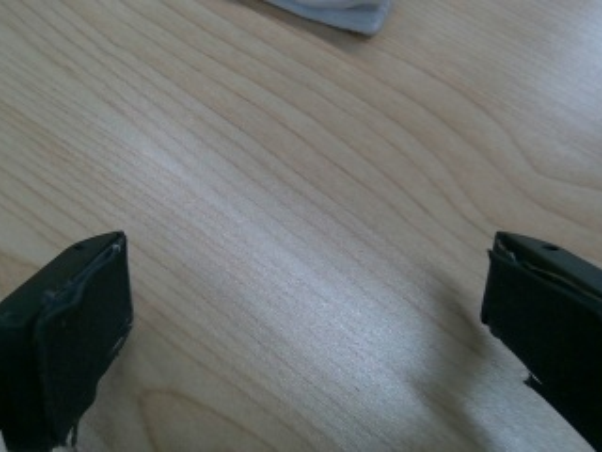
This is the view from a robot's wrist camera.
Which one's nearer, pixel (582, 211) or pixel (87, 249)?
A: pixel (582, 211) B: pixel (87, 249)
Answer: B
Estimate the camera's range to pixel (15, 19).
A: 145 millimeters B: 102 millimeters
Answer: A
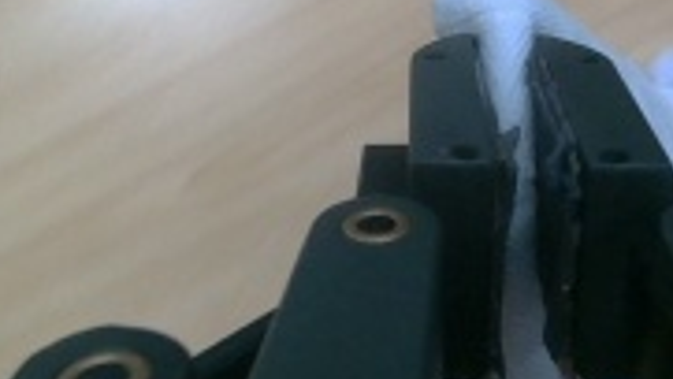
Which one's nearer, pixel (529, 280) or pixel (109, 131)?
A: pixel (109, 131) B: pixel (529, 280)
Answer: B
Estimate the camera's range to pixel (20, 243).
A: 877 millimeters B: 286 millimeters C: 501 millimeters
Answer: B
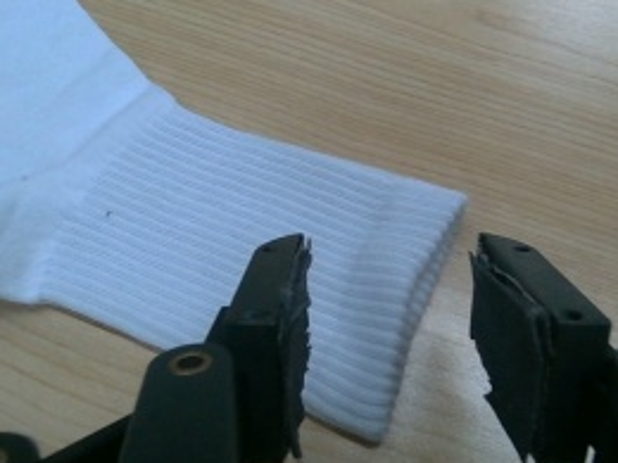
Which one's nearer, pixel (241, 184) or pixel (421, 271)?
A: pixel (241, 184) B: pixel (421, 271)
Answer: B
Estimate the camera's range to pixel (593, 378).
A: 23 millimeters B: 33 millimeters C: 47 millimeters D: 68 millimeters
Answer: D
